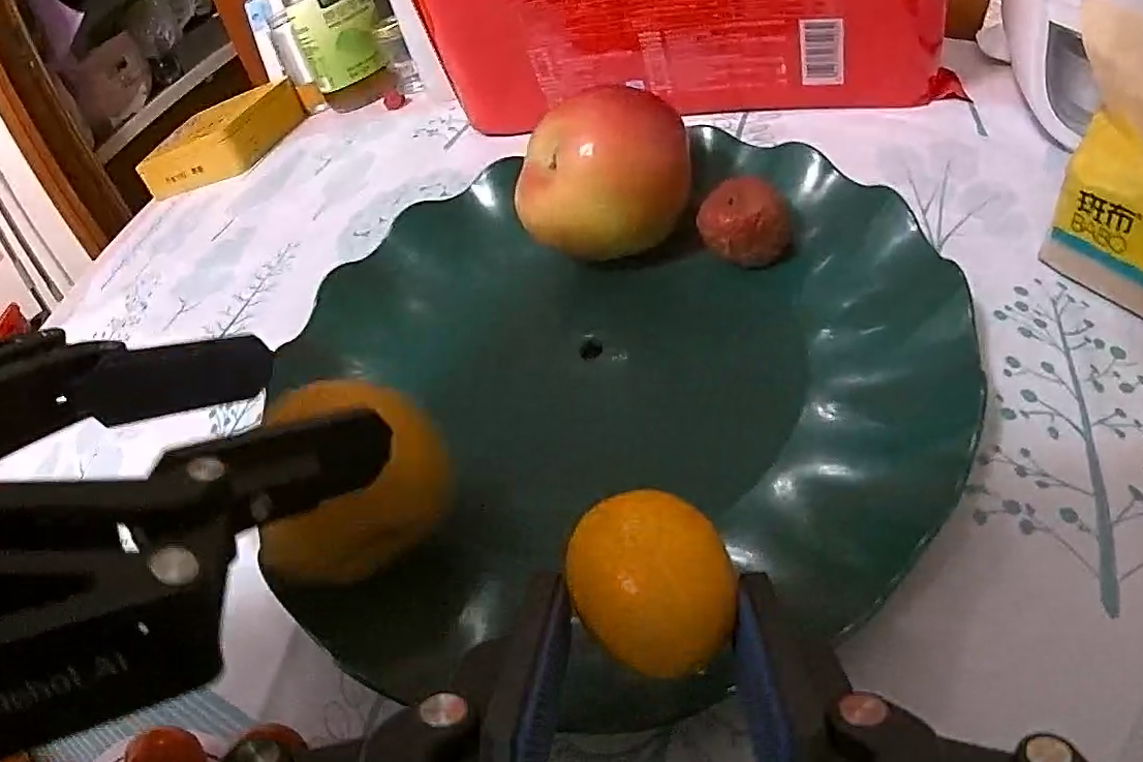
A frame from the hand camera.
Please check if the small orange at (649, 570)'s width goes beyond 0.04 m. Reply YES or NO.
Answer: NO
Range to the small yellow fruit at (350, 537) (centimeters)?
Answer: About 14.4 cm.
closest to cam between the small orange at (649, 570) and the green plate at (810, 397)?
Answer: The small orange is nearer the lens.
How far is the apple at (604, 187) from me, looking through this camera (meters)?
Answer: The camera is 0.202 m from the apple at (604, 187).
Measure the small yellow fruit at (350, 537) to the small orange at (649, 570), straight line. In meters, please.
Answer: Straight line: 0.083 m.
